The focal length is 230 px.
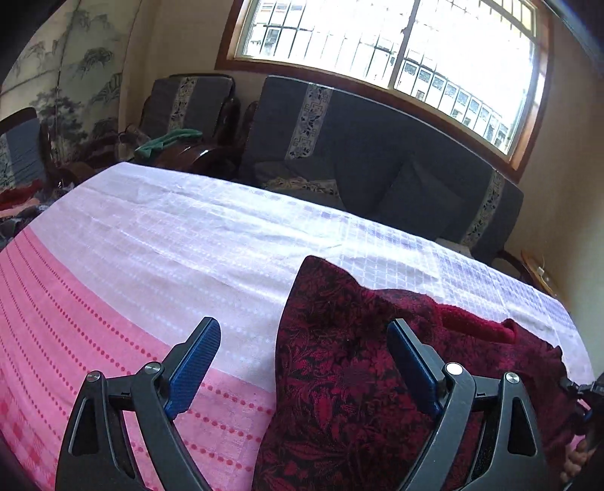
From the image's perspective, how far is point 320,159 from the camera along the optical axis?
3.321ft

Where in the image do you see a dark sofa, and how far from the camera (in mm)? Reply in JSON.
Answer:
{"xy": [378, 151], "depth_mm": 944}

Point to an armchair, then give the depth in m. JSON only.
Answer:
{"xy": [189, 102], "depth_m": 0.930}

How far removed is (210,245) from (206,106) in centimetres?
112.0

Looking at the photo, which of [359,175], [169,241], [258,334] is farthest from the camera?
[359,175]

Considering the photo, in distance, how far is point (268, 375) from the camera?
0.137 m

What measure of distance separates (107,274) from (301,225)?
225 mm

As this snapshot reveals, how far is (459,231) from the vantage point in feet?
3.358

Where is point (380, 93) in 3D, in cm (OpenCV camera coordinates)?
(40.1, -83.7, 94.1)

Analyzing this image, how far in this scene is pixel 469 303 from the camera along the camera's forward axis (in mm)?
256

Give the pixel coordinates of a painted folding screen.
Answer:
(68, 76)

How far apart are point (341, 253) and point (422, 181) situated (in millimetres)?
841

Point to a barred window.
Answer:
[378,38]

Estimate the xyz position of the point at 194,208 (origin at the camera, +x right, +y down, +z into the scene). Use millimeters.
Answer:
(-133, -58, 262)

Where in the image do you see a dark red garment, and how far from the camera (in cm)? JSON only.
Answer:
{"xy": [332, 321], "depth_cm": 15.7}

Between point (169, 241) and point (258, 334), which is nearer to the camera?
point (258, 334)

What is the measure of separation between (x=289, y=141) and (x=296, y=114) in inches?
5.37

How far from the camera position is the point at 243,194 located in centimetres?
31.4

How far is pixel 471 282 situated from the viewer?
300mm

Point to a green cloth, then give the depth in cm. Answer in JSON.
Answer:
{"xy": [170, 140], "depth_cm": 73.2}

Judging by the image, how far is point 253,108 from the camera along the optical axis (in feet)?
3.212

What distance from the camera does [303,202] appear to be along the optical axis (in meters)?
0.339

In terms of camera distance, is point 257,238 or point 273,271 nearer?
point 273,271
